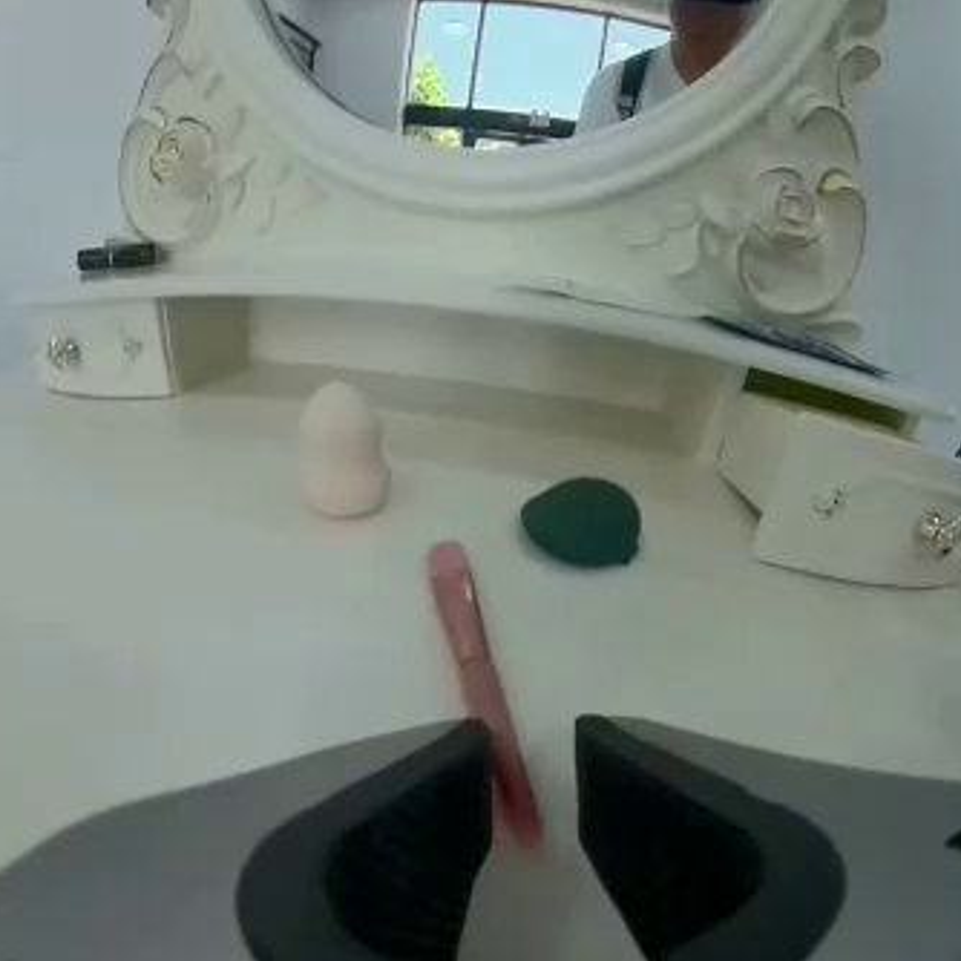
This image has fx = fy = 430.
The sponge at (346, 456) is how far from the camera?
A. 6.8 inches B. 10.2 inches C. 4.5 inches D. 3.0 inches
A
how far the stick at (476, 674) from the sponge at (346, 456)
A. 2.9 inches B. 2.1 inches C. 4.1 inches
C
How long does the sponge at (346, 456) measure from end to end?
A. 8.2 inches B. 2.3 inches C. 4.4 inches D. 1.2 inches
B
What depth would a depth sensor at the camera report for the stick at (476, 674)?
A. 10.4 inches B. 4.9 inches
B
